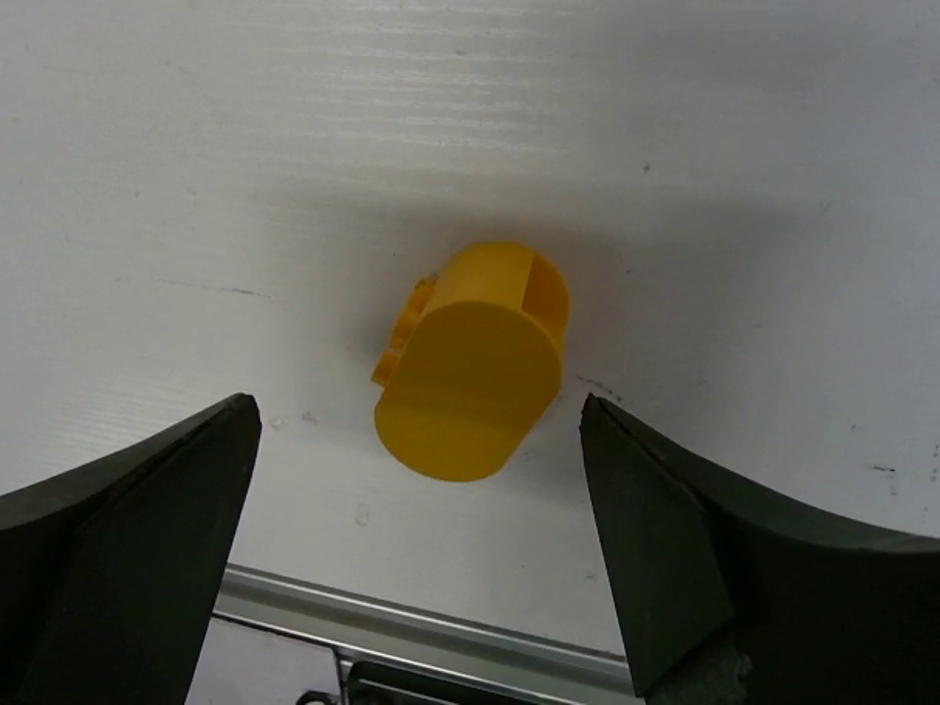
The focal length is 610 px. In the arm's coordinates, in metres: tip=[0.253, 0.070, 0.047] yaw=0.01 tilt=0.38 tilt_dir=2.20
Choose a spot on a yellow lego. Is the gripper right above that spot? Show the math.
Yellow lego: at (474, 366)
Going straight down, the gripper lands at: (426, 393)
Gap right in the picture ~ 0.012 m
Gap up in the picture ~ 0.011 m
Picture right, in the arm's axes = (cos(yaw), sin(yaw)) = (cos(0.01), sin(0.01)) = (1.000, 0.010)
Picture up, in the arm's axes = (-sin(yaw), cos(yaw)) = (-0.010, 1.000)
Move = gap right * picture right + gap up * picture up = 0.012 * (1.000, 0.010) + 0.011 * (-0.010, 1.000) = (0.012, 0.011) m
Goal = tip + move = (0.253, 0.070) + (0.012, 0.011) = (0.265, 0.081) m
Distance to move = sqrt(0.012**2 + 0.011**2) = 0.016 m
Lined up (within 0.02 m)? 0.016 < 0.02, so yes
